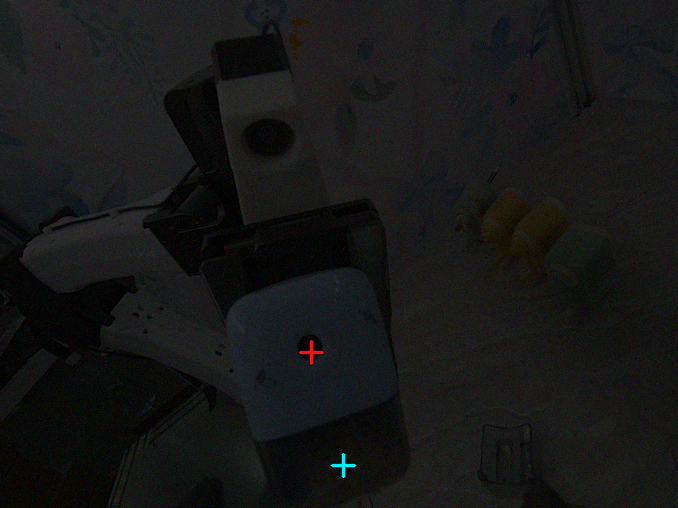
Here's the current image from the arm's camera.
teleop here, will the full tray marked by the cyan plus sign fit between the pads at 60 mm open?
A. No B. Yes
B
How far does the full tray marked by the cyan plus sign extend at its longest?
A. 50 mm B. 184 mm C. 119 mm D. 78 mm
A
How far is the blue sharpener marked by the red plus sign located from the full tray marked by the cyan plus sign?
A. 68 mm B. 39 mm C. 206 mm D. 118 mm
B
